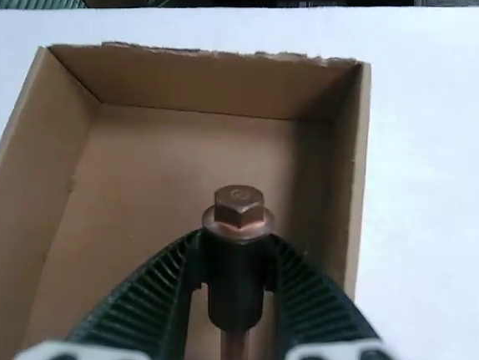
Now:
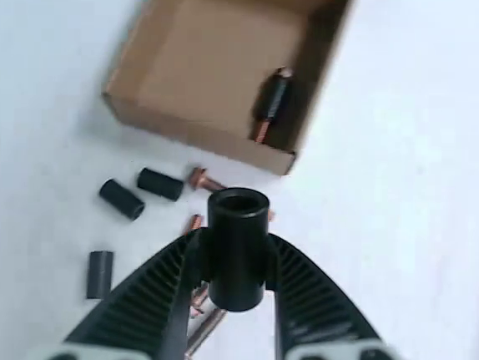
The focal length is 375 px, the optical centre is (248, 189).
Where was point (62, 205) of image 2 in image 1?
out of view
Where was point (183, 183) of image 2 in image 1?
out of view
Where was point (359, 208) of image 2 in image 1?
out of view
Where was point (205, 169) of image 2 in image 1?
out of view
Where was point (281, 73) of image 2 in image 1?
hidden
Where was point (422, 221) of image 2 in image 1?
out of view
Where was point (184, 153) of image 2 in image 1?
out of view
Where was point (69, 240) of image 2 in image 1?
out of view
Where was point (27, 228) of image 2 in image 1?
out of view
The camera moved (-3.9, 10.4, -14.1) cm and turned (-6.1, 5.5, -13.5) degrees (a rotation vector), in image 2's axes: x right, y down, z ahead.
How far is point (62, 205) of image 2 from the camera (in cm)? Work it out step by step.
Same point in image 1: out of view, so can't triangulate
Depth ≈ 30.1 cm
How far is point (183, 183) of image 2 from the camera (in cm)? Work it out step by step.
Same point in image 1: out of view, so can't triangulate
Depth ≈ 29.6 cm
